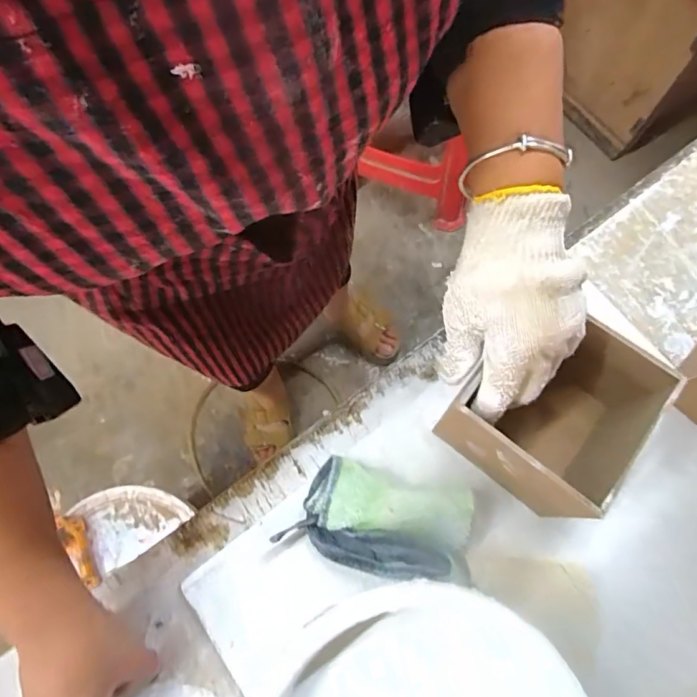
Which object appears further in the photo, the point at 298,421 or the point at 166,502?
the point at 298,421

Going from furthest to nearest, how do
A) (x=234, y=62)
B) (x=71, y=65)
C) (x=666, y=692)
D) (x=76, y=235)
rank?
(x=666, y=692), (x=76, y=235), (x=234, y=62), (x=71, y=65)

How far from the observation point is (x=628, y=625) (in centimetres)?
37.7

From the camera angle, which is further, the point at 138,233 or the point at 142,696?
the point at 142,696

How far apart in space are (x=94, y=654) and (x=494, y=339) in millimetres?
314

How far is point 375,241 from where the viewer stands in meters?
1.261

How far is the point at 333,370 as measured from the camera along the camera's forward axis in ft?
3.808

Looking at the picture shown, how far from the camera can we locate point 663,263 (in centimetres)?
46.8

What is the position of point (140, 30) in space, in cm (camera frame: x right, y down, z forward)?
(-6.7, -10.3, 15.9)

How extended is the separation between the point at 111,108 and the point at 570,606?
42.0 cm

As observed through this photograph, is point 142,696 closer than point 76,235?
No

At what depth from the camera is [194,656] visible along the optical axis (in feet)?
1.231

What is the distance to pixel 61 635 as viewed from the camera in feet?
0.943

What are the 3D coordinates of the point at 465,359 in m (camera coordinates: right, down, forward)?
(0.079, 0.007, 0.321)

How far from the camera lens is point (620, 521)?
15.51 inches

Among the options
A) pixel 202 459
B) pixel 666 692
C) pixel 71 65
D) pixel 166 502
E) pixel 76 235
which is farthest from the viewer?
pixel 202 459

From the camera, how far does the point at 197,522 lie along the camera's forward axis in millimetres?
401

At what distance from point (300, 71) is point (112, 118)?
6.9 cm

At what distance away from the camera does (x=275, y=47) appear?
171 millimetres

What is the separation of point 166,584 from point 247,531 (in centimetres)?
7.6

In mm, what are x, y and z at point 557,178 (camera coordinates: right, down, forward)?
(123, -99, 281)

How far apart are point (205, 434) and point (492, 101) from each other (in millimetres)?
1010
